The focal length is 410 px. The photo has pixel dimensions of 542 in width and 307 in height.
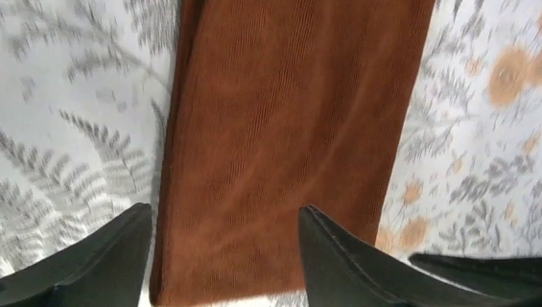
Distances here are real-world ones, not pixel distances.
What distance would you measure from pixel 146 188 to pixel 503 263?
180 millimetres

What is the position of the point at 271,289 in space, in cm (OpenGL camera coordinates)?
(-0.1, -8.7, -26.4)

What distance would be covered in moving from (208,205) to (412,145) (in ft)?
0.532

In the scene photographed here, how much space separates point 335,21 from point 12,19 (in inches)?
6.29

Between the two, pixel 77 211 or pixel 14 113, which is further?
pixel 77 211

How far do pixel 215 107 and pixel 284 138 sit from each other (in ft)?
0.148

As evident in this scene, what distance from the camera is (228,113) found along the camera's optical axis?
0.212 metres

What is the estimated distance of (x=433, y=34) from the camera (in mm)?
285

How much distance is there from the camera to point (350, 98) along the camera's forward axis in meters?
0.251

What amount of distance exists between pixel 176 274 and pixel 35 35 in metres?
0.141

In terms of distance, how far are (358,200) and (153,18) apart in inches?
6.63

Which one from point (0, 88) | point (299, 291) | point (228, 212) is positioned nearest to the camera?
point (0, 88)

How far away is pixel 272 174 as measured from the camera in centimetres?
23.5

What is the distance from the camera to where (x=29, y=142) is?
179 millimetres

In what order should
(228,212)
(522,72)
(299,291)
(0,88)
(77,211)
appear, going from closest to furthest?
(0,88)
(77,211)
(228,212)
(299,291)
(522,72)

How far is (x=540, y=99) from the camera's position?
0.368 m

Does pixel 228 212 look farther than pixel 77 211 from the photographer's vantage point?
Yes

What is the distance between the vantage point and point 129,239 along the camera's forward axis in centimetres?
11.4

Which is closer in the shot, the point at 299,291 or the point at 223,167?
the point at 223,167

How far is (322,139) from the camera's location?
0.807ft

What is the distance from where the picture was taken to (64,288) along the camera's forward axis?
0.233 ft

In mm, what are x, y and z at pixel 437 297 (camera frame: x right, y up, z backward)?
(27, -24, -71)

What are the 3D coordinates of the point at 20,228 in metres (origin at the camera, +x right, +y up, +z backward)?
(-0.121, -0.036, -0.187)
